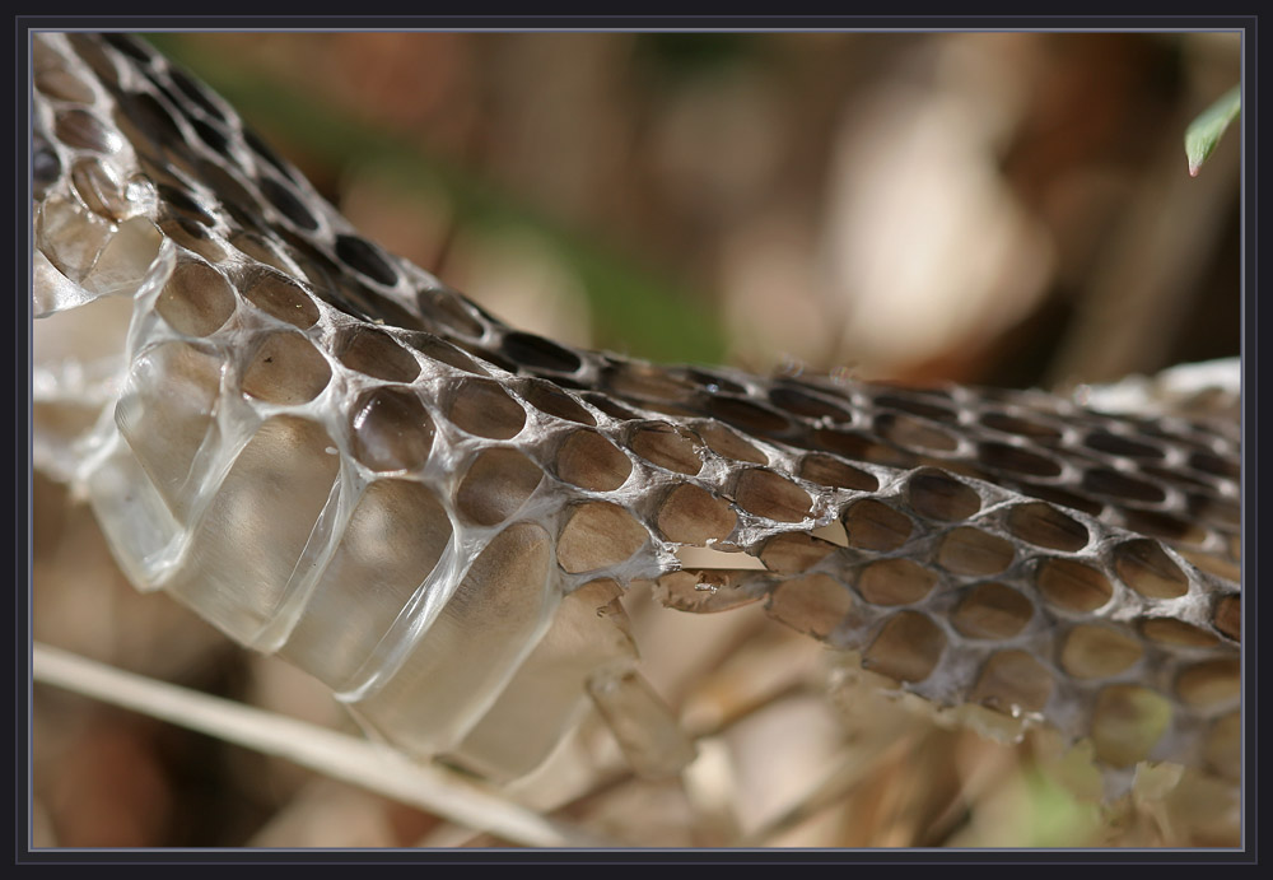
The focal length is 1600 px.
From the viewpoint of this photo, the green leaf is 9.4 centimeters away.
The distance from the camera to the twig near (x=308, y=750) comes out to 12.9 centimeters.
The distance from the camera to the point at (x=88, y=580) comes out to 19.3 centimeters.
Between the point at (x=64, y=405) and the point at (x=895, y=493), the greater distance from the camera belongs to the point at (x=64, y=405).
